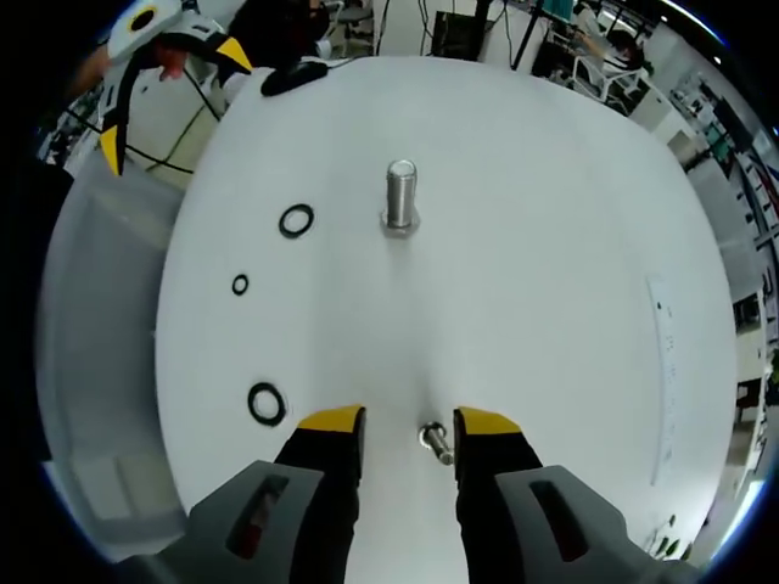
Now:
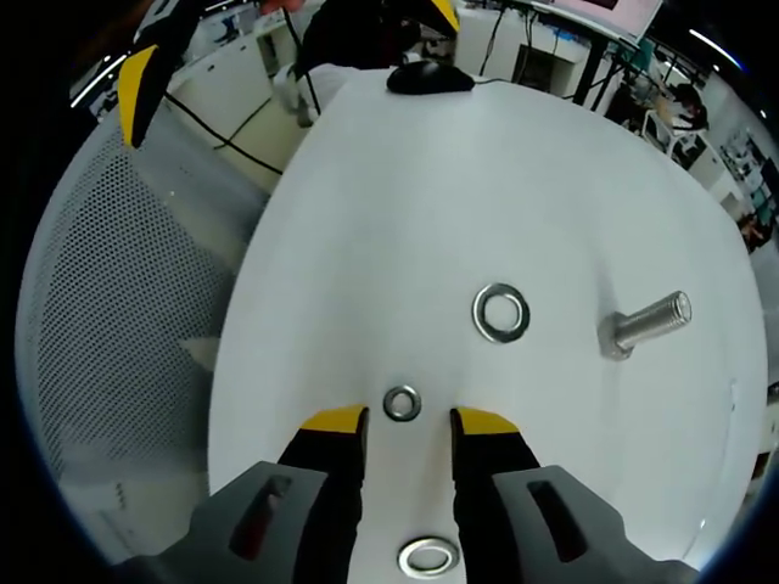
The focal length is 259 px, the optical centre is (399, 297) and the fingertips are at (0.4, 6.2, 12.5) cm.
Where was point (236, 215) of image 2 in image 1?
[169, 221]
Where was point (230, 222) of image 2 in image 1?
[166, 223]
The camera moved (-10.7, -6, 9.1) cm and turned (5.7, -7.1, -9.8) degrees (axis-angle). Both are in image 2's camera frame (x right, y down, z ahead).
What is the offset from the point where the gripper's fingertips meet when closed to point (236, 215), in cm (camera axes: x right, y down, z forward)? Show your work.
Match in image 1: (169, 221)
Lens distortion: too large to triangulate
Depth by eye: about 16.5 cm
Right of the camera: about -12.6 cm
Down from the camera: about -6.3 cm
From the fingertips = (right, down, depth) - fingertips = (-12.6, -6.3, 16.5) - (0.4, 6.2, 12.5) = (-13.0, -12.5, 4.0) cm
If I closed now, would that point be between the fingertips? no
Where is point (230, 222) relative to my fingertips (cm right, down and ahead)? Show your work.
Match in image 1: (166, 223)
Lens distortion: too large to triangulate
Depth by eye: about 16.0 cm
Right of the camera: about -12.8 cm
Down from the camera: about -5.7 cm
From the fingertips = (right, down, depth) - fingertips = (-12.8, -5.7, 16.0) - (0.4, 6.2, 12.5) = (-13.2, -11.9, 3.5) cm
If I closed now, would that point be between the fingertips? no
